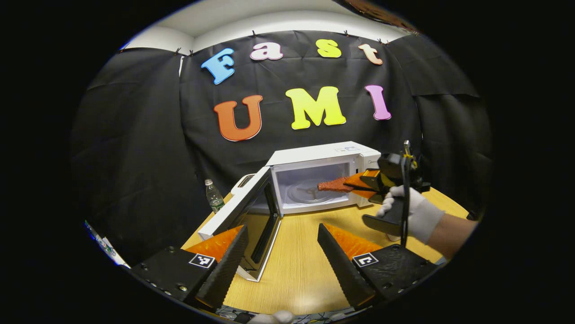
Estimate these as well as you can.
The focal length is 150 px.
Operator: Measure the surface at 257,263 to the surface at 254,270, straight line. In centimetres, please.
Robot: 2.5
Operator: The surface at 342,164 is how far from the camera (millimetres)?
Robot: 531
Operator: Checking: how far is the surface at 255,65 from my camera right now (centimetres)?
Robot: 70.1
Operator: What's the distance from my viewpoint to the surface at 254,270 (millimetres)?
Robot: 237
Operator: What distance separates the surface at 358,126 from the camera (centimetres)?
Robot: 79.4
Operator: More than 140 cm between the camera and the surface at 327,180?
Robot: no
